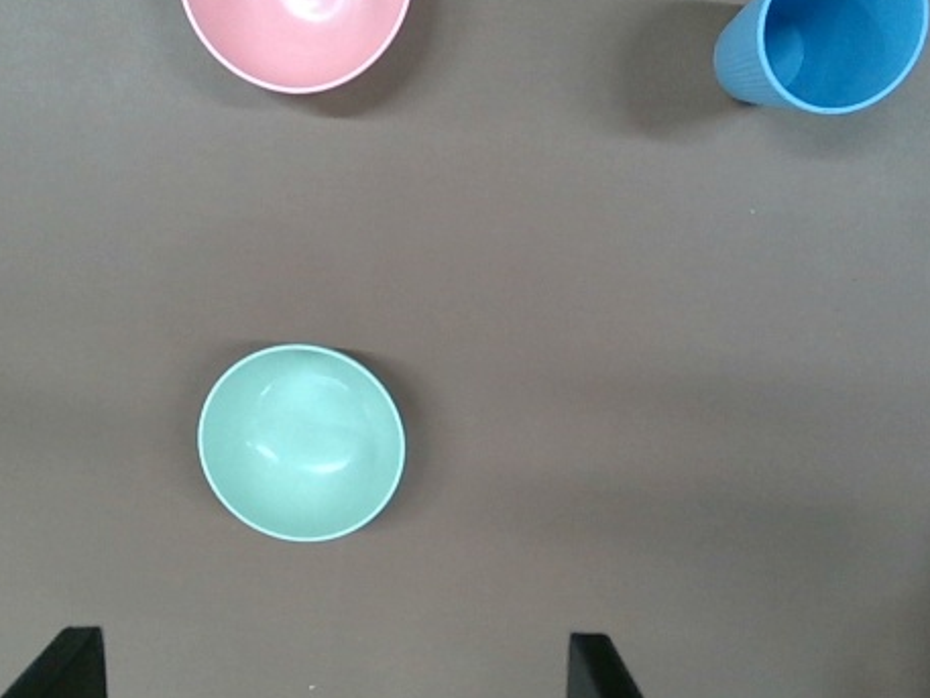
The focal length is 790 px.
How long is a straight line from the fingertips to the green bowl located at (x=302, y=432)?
408 mm.
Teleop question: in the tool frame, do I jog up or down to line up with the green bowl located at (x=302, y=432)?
Down.
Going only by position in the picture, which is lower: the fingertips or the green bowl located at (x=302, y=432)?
The fingertips.
